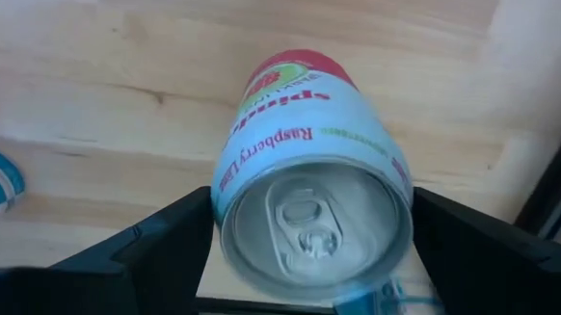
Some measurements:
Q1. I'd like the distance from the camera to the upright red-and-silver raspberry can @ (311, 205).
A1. roughly 3.7 in

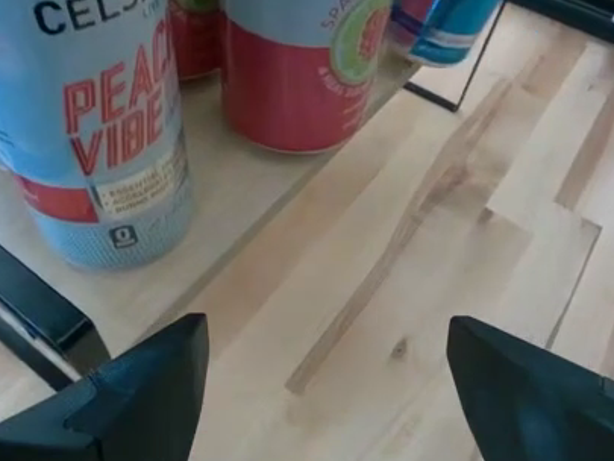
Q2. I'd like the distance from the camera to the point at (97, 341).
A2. roughly 5.4 in

